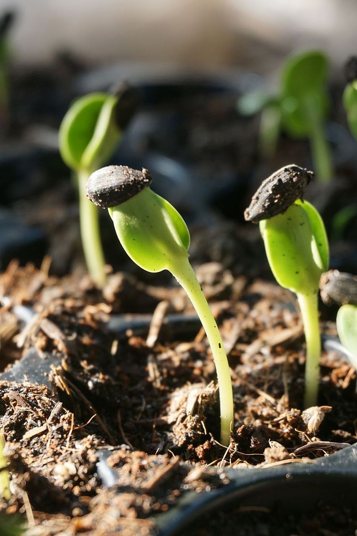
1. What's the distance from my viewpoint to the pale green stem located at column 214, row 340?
13.5 centimeters
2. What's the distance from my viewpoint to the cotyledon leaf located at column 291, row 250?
14.0 centimeters
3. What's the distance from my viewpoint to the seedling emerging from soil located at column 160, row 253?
13.2 centimeters
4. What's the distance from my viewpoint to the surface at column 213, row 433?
14.3 centimeters
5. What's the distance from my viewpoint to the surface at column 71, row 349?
15.4 centimeters
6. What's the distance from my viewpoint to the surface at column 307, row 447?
13.6 centimeters
